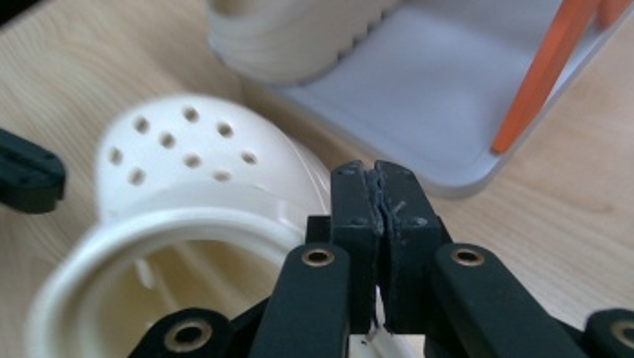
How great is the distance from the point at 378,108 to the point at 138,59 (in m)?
0.227

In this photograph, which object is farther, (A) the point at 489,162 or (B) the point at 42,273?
(B) the point at 42,273

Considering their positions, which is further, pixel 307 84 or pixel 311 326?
pixel 307 84

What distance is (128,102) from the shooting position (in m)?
0.314

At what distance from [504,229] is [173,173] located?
0.503 ft

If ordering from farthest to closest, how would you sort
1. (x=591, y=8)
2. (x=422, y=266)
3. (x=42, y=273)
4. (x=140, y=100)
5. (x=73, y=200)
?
1. (x=140, y=100)
2. (x=73, y=200)
3. (x=42, y=273)
4. (x=591, y=8)
5. (x=422, y=266)

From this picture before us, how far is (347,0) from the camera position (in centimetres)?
24.0

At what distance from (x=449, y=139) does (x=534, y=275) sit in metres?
0.078

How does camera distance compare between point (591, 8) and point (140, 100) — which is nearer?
point (591, 8)

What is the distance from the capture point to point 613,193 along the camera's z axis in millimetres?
179

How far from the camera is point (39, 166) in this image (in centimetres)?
17.8

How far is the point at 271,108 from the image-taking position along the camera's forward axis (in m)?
0.270

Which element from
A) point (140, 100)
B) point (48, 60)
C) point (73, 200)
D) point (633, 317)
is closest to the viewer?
point (633, 317)

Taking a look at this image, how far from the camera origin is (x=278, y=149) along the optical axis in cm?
18.0

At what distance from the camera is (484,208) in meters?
0.193

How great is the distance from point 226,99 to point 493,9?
192 mm

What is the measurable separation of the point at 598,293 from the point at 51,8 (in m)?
0.547

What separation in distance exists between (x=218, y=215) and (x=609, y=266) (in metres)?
0.168

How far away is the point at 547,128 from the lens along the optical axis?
8.10 inches

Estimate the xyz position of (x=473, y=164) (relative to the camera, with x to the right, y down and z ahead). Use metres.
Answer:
(0.078, -0.007, 0.193)

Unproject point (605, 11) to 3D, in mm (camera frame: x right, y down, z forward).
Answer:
(149, -86, 194)

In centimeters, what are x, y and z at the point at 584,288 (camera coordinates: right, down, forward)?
(11.4, 4.6, 16.2)

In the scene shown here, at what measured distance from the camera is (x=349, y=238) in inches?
3.06
